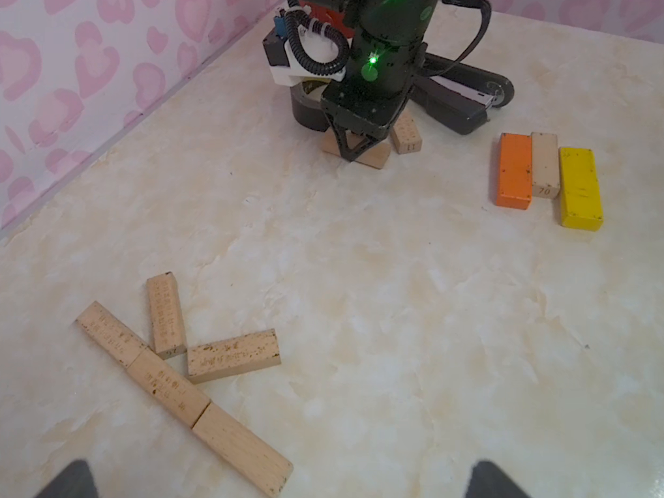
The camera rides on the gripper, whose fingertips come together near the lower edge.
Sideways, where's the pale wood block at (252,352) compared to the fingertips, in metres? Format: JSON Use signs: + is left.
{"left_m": 0.023}
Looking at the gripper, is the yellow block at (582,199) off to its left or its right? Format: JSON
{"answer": "right"}
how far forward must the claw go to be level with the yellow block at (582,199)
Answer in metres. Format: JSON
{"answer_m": 0.308}
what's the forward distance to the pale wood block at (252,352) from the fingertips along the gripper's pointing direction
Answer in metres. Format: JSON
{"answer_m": 0.216}
